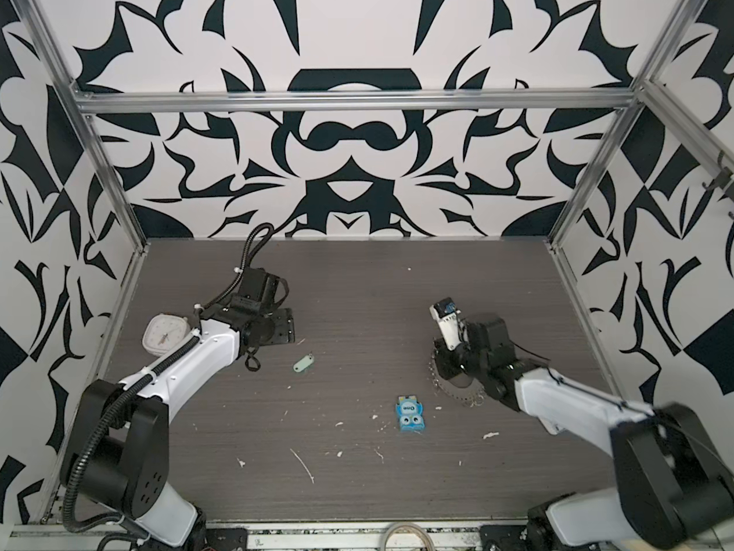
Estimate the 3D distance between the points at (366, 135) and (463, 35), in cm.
28.4
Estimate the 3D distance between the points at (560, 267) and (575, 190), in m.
0.215
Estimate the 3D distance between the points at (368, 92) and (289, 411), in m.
0.697
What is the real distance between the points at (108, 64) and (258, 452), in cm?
83.6
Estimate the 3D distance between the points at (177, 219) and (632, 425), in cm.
111.1
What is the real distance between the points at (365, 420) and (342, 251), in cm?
50.0
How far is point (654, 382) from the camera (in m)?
0.910
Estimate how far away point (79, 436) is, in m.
0.459
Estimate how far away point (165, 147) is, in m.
1.049
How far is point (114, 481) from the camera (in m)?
0.446
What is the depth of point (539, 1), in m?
0.819
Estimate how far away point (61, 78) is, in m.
0.889
